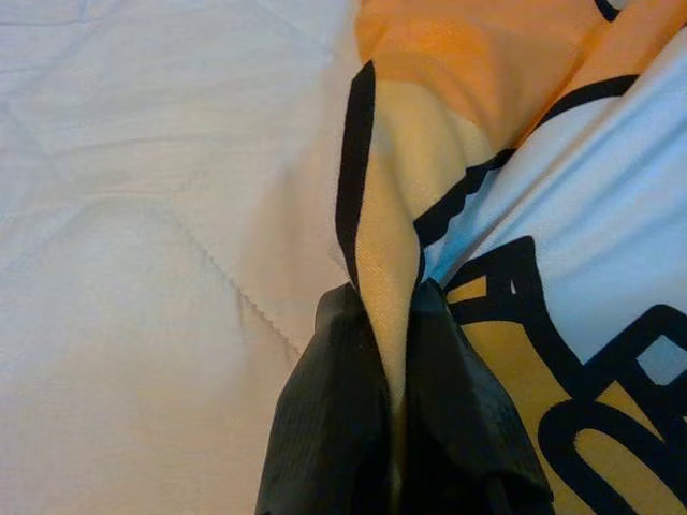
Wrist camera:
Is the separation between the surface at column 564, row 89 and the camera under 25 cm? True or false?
true
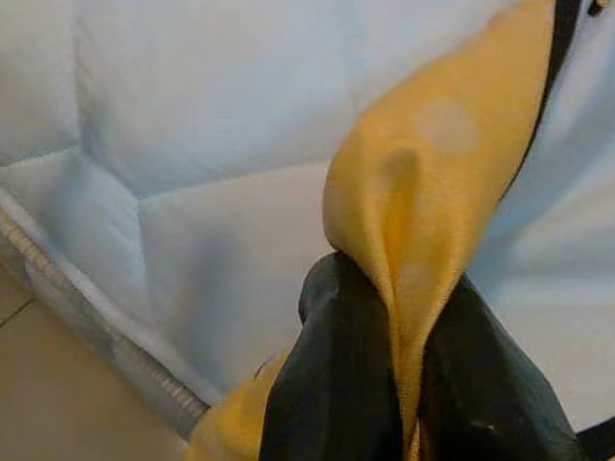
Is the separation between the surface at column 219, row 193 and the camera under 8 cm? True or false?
false
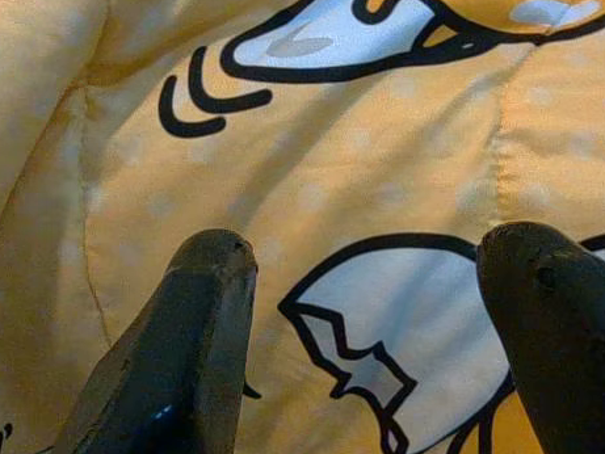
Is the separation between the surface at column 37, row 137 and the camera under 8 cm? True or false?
false
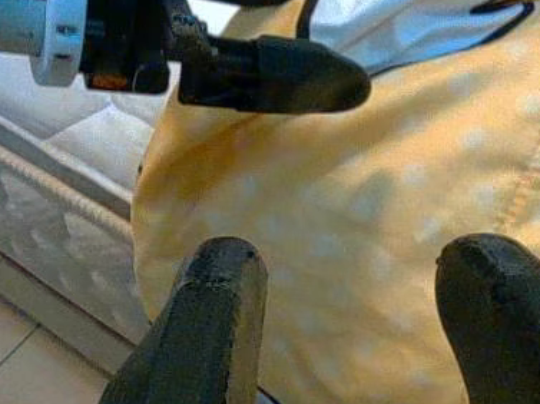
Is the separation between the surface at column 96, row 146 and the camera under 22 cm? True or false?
false
